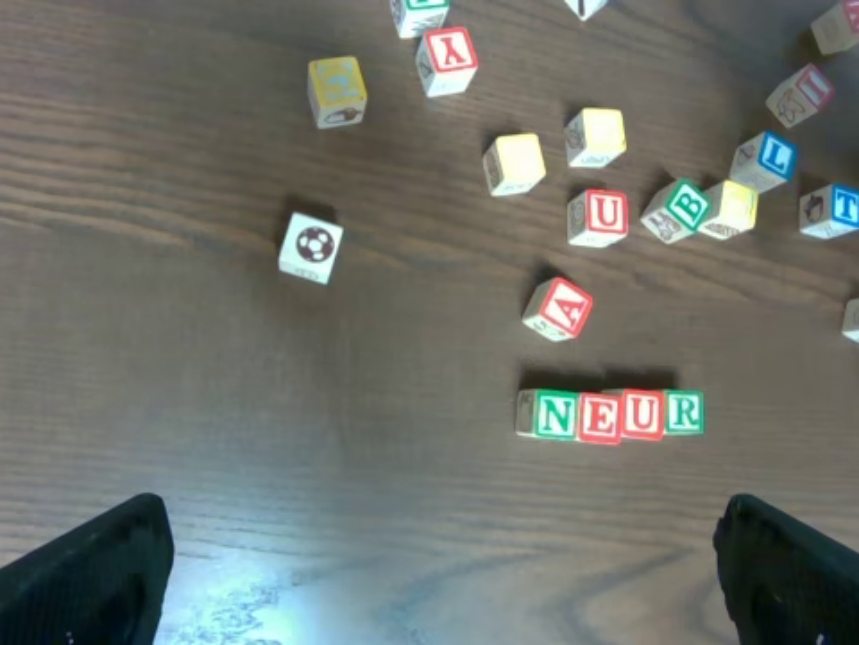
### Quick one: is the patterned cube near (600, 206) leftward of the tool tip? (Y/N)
N.

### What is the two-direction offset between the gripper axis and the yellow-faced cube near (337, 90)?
Left by 6.2 cm / up by 4.4 cm.

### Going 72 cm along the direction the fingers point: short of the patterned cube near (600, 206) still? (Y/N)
N.

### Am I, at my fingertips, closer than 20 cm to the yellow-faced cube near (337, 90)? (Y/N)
N.

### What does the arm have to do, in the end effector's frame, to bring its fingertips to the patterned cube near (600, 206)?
Right by 10.7 cm / down by 2.8 cm / forward by 31.2 cm.

